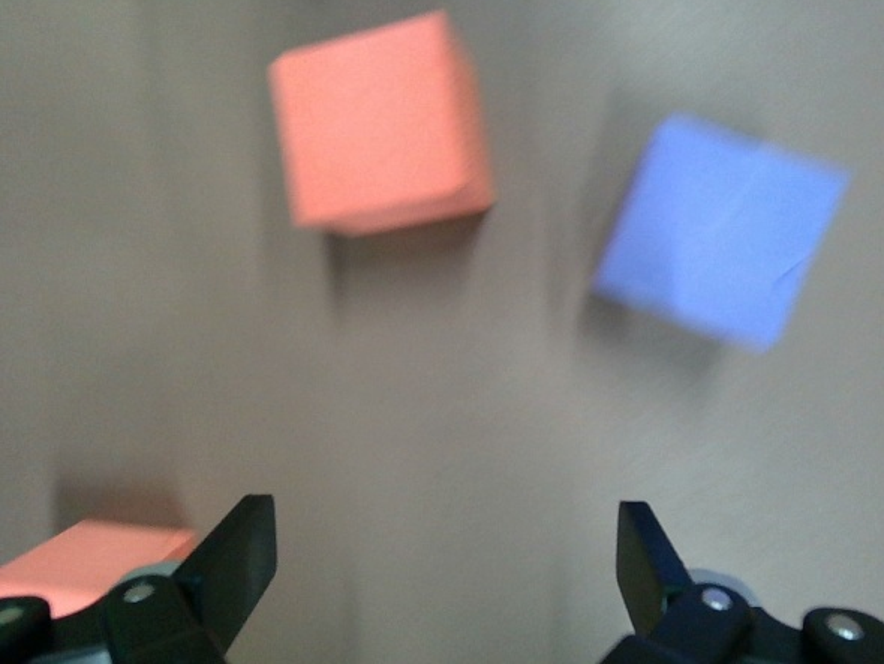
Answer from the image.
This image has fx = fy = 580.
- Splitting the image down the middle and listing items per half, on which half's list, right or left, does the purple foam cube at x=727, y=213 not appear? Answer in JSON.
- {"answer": "left"}
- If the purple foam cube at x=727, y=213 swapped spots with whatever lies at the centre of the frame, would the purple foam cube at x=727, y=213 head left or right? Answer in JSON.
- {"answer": "left"}
